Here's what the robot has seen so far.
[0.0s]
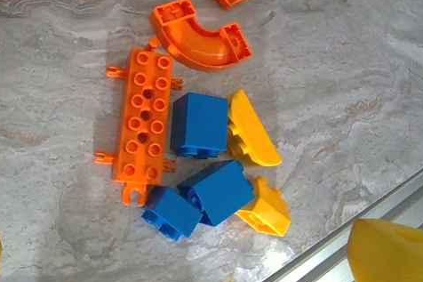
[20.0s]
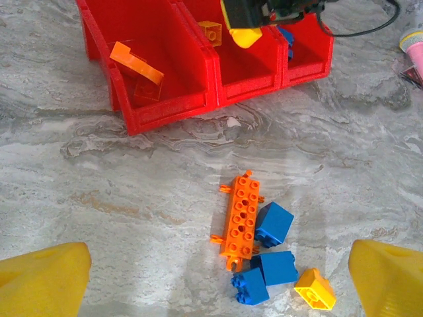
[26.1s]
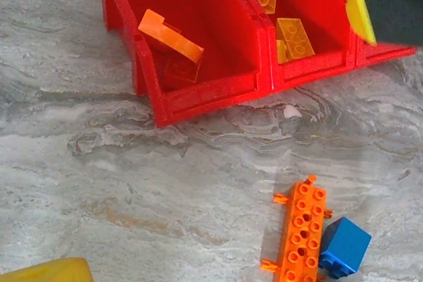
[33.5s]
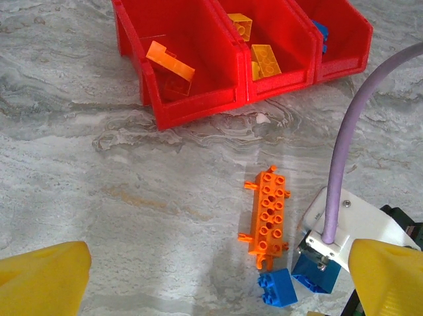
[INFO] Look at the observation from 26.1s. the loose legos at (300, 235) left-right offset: Right 3.4 cm
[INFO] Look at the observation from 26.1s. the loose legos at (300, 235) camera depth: 30.4 cm
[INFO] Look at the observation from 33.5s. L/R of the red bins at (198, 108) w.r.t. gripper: Left
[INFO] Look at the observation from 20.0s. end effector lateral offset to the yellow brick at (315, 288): Right 10.6 cm
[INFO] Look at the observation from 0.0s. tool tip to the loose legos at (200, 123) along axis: 14.9 cm
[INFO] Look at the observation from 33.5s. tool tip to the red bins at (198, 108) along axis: 23.9 cm
